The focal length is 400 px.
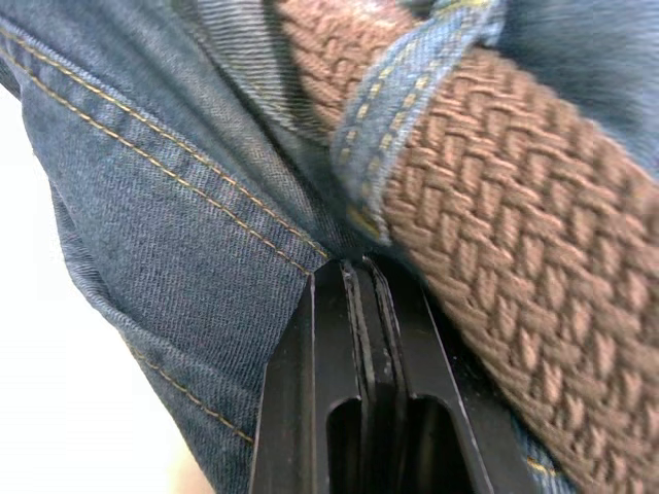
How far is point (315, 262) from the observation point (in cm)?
9.2

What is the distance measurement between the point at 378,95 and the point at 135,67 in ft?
0.208

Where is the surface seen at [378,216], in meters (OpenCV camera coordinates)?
(0.008, -0.005, 0.067)

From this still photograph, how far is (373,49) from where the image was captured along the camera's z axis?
0.210 ft

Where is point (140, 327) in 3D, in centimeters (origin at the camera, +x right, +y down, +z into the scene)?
(-4.1, 1.8, 8.8)

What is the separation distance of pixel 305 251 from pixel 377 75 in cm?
4.2

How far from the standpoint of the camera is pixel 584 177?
2.18 inches

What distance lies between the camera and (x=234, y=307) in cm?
8.8

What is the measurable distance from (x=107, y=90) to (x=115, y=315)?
0.051m

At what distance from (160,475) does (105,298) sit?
40mm

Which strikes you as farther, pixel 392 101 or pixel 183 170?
pixel 183 170

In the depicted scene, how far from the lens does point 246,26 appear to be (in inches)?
3.08

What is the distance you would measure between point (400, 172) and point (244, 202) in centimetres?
4.1

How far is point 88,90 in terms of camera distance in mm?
92

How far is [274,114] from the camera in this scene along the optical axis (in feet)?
0.278

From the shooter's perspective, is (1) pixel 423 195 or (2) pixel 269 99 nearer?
(1) pixel 423 195

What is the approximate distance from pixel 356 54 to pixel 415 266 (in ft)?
0.118

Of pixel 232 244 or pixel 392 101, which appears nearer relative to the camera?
pixel 392 101

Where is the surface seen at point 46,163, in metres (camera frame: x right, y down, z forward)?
(-0.068, -0.020, 0.097)

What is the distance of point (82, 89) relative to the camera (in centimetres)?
9.2

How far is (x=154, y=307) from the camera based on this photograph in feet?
0.288
